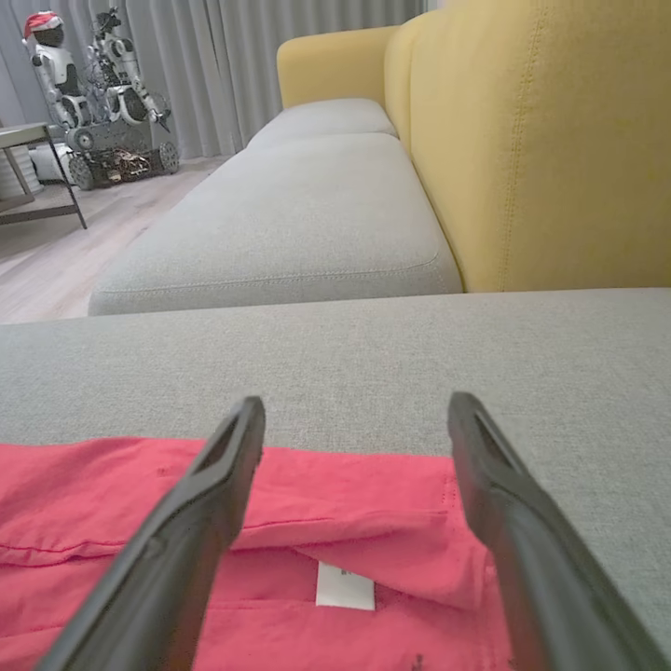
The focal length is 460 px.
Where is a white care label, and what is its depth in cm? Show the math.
Location: (343, 588)
Endpoints: (317, 583), (374, 589)
Span in pixels = sqrt((374 - 317)^2 + (589 - 583)^2) = 57 px
Actual span: about 2.6 cm
Depth = focal length * actual span / span in pixels = 460 * 2.6 / 57 = 21.0 cm
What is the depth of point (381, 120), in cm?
181.5
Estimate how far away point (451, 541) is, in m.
0.195
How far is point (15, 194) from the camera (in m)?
2.819
